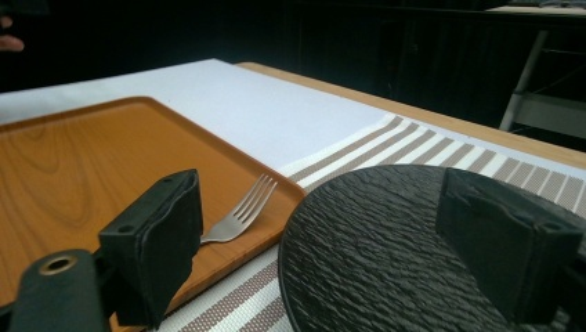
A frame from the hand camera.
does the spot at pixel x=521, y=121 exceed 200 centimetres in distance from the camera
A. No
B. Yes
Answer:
A
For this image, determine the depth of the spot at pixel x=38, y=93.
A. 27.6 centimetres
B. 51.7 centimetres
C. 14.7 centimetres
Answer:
B
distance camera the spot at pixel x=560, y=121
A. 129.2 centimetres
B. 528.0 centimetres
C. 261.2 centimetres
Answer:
A
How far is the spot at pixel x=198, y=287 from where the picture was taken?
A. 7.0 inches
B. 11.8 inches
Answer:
A
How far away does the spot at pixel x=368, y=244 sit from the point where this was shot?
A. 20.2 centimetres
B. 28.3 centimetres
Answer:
A
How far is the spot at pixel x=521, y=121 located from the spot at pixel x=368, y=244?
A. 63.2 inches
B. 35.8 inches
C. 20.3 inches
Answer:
A
